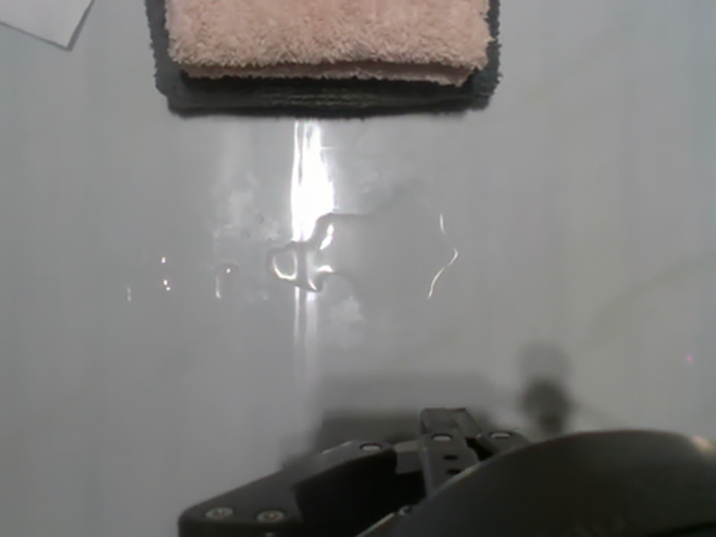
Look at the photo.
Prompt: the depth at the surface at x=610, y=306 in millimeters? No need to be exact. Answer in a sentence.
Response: In this image, the depth of the surface at x=610, y=306 is roughly 408 millimeters.

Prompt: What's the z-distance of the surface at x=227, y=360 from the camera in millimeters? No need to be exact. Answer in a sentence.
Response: Seen from the camera, the surface at x=227, y=360 lies at a depth of 394 millimeters.

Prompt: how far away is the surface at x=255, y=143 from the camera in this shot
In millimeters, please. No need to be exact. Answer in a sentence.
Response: The surface at x=255, y=143 sits 400 millimeters from the camera.

